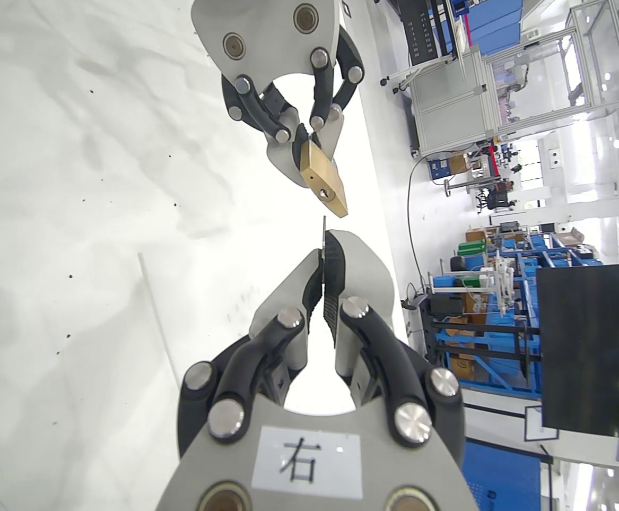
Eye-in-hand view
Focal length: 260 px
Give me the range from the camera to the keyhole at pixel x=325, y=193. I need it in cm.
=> Close to 17.6 cm.
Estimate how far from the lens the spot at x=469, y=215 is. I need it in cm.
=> About 588.0 cm from the camera.
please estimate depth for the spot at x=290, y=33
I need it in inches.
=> 4.8 in, roughly.
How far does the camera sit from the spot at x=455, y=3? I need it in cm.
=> About 203.1 cm.
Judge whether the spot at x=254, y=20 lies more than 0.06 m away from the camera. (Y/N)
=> Y.
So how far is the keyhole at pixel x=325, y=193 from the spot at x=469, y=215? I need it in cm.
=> Close to 694.3 cm.
